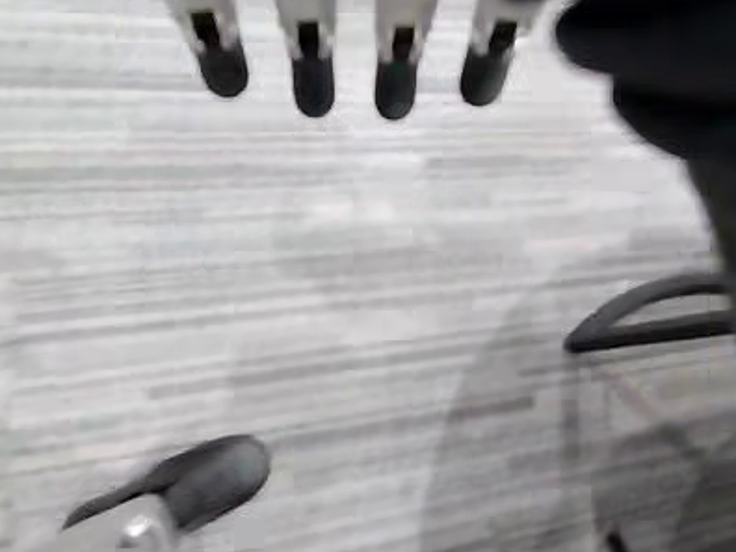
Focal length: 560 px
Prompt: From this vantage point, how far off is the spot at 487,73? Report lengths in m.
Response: 0.135 metres

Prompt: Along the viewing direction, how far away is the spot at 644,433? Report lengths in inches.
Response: 28.5 inches

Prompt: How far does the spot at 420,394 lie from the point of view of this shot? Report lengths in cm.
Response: 64.5 centimetres

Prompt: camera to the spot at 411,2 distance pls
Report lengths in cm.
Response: 12.0 centimetres

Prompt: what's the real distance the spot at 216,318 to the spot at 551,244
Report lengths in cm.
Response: 43.9 centimetres

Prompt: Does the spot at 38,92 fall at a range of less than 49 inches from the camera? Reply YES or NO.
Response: YES

